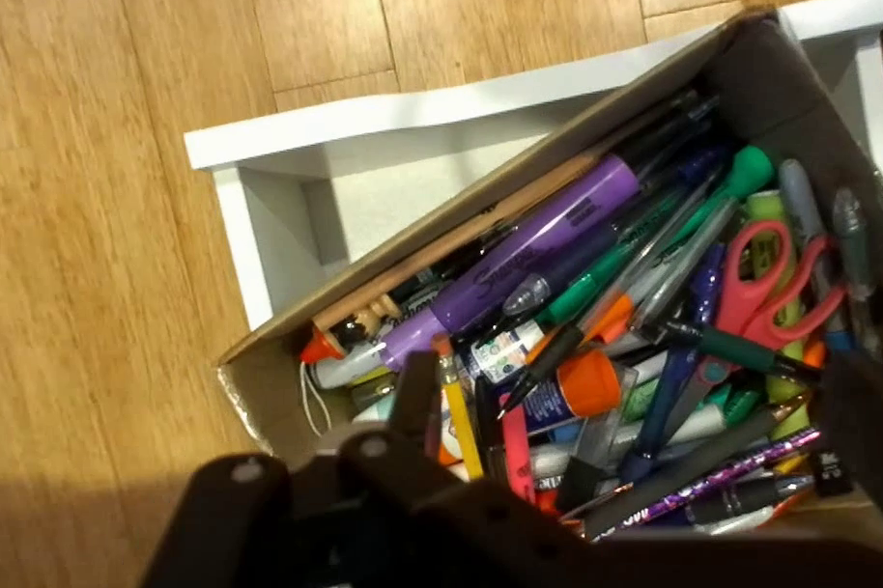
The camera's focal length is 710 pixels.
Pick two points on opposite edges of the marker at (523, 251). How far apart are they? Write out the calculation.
Actual size ≈ 17.6 cm
Edge pixels: (381, 359), (711, 110)
Apparent size = √((711 - 381)² + (359 - 110)²) = 413 px
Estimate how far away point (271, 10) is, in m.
0.781
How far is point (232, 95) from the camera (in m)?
0.787
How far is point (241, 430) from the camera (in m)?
0.811
